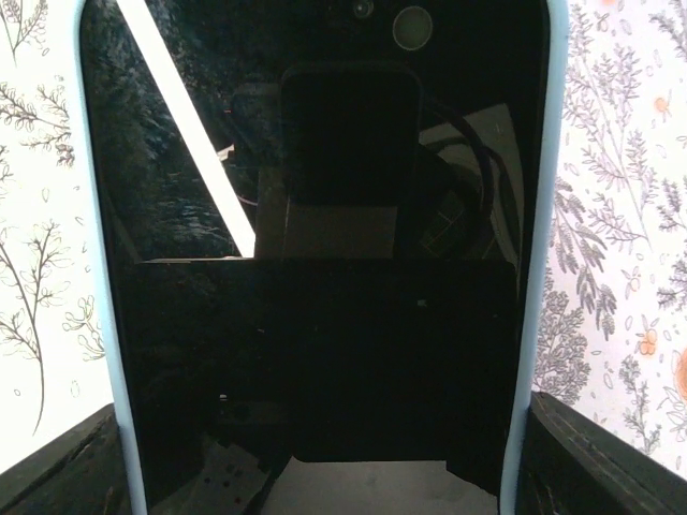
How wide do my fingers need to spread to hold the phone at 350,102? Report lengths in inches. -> 0.8 inches
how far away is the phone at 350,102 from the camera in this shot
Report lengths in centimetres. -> 6.7 centimetres
